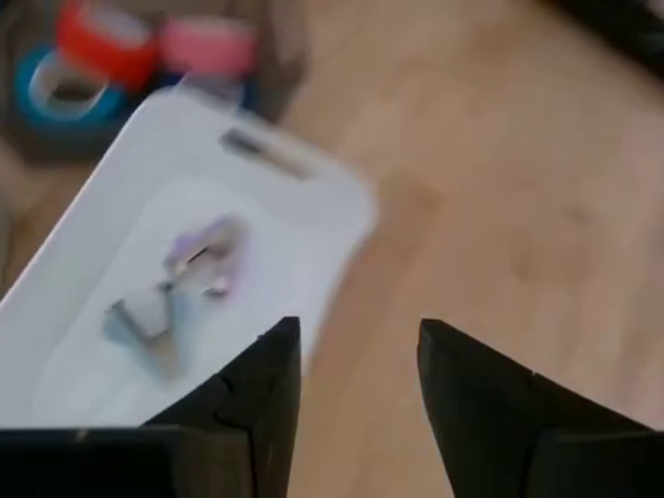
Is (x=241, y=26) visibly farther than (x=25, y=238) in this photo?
Yes

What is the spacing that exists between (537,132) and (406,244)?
179mm

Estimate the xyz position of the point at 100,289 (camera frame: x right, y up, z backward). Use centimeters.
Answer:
(-13.8, -2.4, -26.1)

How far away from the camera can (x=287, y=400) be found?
8.1 centimetres

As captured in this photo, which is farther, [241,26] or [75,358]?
[241,26]

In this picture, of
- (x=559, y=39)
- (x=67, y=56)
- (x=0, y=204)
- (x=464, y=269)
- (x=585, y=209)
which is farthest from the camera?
(x=559, y=39)

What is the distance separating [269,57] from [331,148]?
0.289 ft

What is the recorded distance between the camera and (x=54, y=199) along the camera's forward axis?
0.272 metres

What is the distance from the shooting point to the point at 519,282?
35.1 cm

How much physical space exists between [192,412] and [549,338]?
339 mm

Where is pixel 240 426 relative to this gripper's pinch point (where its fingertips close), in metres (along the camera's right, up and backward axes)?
(-0.018, -0.003, 0.052)

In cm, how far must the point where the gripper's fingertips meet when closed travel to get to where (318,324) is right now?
18.7

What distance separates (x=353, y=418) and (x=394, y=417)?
0.093 ft

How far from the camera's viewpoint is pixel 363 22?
388mm

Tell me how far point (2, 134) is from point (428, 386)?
12.02 inches

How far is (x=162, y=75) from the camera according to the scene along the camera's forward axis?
0.955 ft

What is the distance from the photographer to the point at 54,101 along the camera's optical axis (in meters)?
0.264

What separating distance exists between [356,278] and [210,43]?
18.1cm

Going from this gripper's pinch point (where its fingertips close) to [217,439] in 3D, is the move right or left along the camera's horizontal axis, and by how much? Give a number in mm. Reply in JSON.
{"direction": "left", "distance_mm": 18}

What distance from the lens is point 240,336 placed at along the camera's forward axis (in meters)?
0.276

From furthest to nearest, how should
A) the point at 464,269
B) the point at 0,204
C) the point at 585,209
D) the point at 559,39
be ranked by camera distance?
the point at 559,39
the point at 585,209
the point at 464,269
the point at 0,204

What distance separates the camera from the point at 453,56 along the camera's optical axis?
406mm

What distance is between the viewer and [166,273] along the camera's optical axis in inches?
10.79

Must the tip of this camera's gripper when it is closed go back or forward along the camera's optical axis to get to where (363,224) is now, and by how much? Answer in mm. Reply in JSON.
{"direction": "forward", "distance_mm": 132}

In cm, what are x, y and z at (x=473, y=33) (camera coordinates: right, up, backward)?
(13.2, 20.0, -42.2)

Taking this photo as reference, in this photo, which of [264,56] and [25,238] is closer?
[25,238]

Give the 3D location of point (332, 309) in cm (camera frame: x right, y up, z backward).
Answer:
(0.0, -4.1, -30.2)
